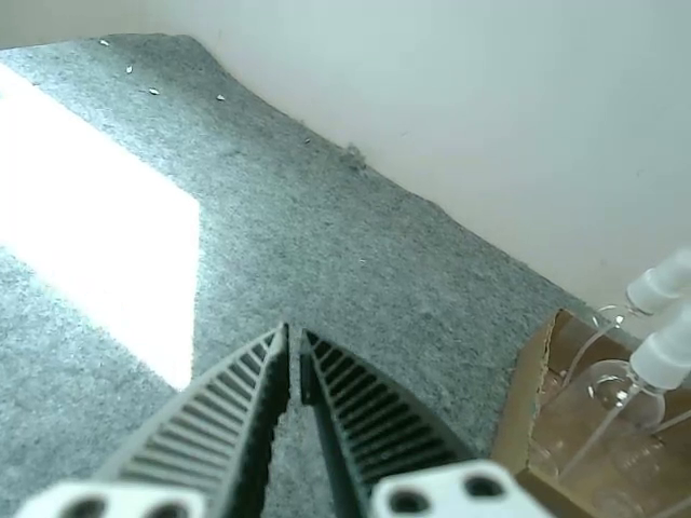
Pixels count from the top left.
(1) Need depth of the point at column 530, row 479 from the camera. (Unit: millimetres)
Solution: Around 255 millimetres
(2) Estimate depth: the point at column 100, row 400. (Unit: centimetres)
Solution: Around 24.3 centimetres
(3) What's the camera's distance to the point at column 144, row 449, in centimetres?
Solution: Around 8.6 centimetres
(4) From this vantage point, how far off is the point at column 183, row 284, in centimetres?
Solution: Around 31.4 centimetres
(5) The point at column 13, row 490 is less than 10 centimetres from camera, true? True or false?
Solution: False
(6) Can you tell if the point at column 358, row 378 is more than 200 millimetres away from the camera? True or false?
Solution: False
